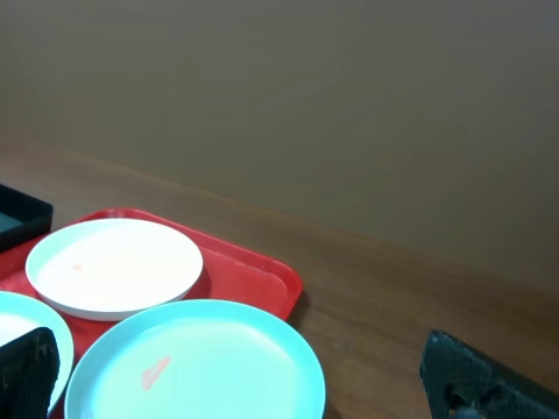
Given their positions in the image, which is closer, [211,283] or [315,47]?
[211,283]

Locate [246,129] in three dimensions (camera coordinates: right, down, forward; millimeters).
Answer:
(-57, -133, 631)

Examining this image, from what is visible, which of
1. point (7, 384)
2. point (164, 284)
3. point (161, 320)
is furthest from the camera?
point (164, 284)

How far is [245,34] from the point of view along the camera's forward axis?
1.890 feet

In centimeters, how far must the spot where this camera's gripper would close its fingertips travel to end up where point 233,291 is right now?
34.0

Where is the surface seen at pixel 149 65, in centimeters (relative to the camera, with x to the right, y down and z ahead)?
(-22.8, -25.3, 64.1)

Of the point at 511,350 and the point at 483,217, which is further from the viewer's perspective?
the point at 483,217

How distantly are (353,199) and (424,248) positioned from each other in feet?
0.43

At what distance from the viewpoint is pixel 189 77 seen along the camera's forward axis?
2.057 feet

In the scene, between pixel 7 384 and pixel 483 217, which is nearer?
pixel 7 384

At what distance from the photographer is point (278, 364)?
32.3 cm

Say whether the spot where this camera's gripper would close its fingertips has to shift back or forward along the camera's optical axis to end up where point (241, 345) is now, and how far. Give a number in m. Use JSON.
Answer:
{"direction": "forward", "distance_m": 0.247}

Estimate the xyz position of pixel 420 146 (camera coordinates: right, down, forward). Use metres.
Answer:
(0.200, -0.091, 0.561)

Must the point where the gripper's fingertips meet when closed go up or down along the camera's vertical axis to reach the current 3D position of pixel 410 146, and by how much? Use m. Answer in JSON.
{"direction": "up", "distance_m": 0.126}

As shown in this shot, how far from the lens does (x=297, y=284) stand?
1.444ft

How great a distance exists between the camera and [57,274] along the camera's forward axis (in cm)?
38.0

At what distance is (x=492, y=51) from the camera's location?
0.50 m

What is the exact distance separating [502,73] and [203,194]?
47.2cm

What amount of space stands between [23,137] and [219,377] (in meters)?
0.77

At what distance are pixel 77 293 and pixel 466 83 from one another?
535mm

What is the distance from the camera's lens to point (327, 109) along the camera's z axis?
58.1 centimetres

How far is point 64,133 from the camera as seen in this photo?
75.3cm

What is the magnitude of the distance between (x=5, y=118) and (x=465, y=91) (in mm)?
906

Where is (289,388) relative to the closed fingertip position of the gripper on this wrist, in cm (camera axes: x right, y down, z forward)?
(1.8, 10.8, 20.9)

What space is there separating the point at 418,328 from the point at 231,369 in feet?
0.76

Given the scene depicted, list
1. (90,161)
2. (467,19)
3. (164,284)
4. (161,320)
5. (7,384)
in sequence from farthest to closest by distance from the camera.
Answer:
(90,161)
(467,19)
(164,284)
(161,320)
(7,384)

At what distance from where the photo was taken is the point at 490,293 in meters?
0.54
